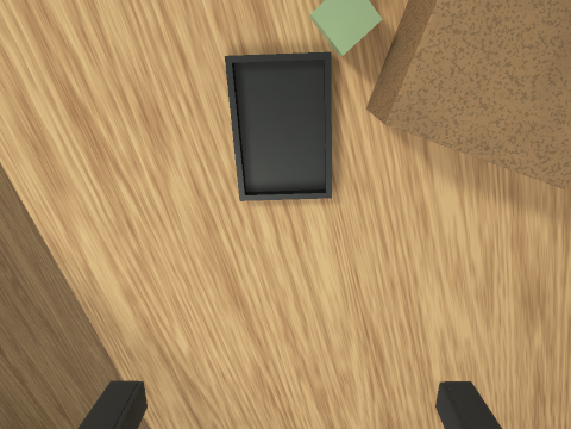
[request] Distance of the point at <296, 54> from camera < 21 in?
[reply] yes
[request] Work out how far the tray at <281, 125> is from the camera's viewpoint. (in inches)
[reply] 14.2 in
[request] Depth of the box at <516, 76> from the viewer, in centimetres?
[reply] 25.0 cm
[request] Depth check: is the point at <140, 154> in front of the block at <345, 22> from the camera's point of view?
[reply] no
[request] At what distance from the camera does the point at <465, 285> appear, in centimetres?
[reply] 41.9 cm
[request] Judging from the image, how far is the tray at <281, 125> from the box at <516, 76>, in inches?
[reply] 7.6 in
